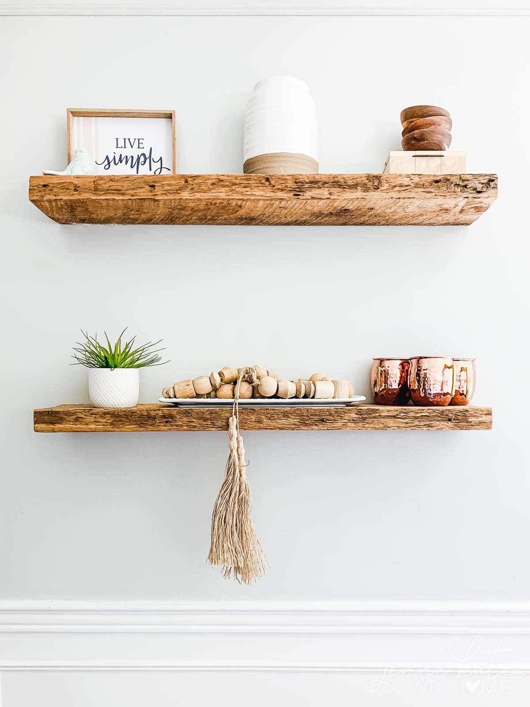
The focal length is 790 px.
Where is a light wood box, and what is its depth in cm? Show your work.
Pixel: (425, 162)
Endpoints: (384, 162), (465, 162)
Size in pixels = 465 - 384 = 81 px
Actual size: about 16.3 cm
Depth = focal length * actual size / size in pixels = 790 * 16.3 / 81 = 159.0 cm
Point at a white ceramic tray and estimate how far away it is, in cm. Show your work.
Pixel: (264, 402)
Endpoints: (160, 401), (365, 399)
Size in pixels = sqrt((365 - 160)^2 + (401 - 399)^2) = 205 px
Actual size: about 40.9 cm
Depth = focal length * actual size / size in pixels = 790 * 40.9 / 205 = 157.6 cm
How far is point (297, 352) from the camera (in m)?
1.731
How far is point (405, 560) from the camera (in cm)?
172.2
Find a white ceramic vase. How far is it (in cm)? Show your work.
Pixel: (281, 129)
Endpoints: (280, 173), (282, 76)
Size in pixels = sqrt((282 - 280)^2 + (173 - 76)^2) = 97 px
Actual size: about 19.7 cm
Depth = focal length * actual size / size in pixels = 790 * 19.7 / 97 = 160.4 cm
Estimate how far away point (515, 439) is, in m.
1.733
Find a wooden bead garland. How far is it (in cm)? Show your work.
Pixel: (258, 385)
Endpoints: (163, 388), (353, 387)
Size in pixels = sqrt((353 - 163)^2 + (388 - 387)^2) = 190 px
Actual size: about 38.2 cm
Depth = focal length * actual size / size in pixels = 790 * 38.2 / 190 = 158.8 cm
